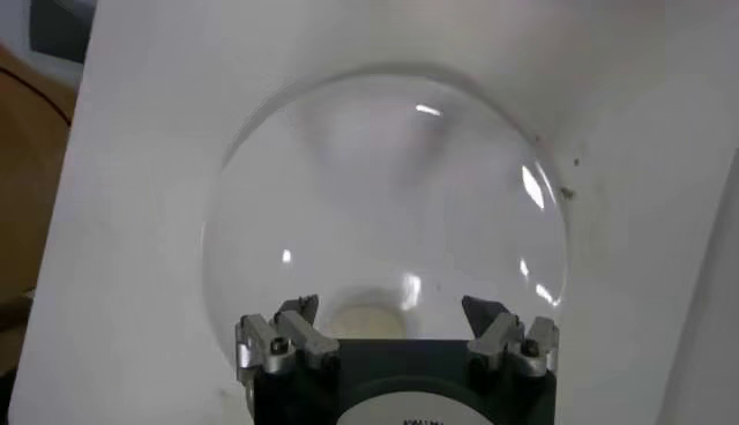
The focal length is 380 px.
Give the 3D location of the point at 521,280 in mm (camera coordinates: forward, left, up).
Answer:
(352, -138, -61)

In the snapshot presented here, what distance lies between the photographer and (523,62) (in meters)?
0.344

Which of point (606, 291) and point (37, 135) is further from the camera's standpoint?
point (37, 135)

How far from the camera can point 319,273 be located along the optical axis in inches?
13.57

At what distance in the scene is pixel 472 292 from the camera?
0.353 m

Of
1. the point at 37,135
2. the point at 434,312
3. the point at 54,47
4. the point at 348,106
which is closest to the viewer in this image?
the point at 348,106

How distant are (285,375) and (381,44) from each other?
11.45 inches

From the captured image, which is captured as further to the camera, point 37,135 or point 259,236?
point 37,135

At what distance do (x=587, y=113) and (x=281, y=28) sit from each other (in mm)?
290

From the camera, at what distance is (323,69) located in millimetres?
337

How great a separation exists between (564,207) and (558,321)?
0.353 ft

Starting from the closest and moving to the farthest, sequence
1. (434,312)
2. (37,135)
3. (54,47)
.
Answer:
1. (434,312)
2. (54,47)
3. (37,135)

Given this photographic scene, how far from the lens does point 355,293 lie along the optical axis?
348 millimetres

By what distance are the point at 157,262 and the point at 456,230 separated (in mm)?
274

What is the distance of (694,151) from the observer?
358mm

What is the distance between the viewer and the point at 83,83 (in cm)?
32.8

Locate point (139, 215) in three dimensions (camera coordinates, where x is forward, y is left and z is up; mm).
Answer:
(337, 211, -1)

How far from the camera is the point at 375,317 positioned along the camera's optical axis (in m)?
0.349

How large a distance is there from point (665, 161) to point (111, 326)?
540 millimetres

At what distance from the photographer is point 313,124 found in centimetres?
32.2

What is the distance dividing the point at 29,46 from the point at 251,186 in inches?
35.05

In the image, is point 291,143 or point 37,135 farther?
point 37,135

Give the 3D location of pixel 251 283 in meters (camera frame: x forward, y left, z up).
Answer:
(0.340, 0.110, -0.062)
